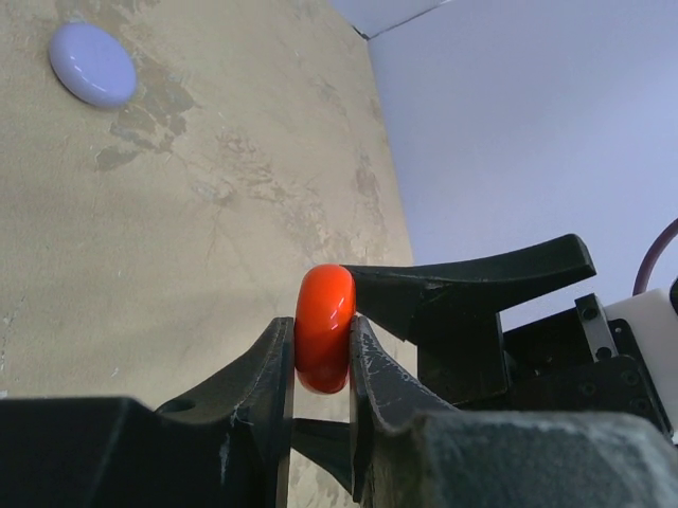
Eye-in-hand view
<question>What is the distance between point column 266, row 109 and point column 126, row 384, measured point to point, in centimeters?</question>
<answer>approximately 30.5 cm</answer>
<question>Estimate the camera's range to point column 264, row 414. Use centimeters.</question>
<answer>approximately 7.6 cm</answer>
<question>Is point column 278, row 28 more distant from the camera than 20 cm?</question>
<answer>yes</answer>
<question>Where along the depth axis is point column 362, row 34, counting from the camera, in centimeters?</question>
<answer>approximately 79.6 cm</answer>
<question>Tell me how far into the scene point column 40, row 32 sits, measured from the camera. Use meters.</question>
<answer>approximately 0.240 m</answer>
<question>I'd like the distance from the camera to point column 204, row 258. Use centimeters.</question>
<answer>approximately 31.7 cm</answer>
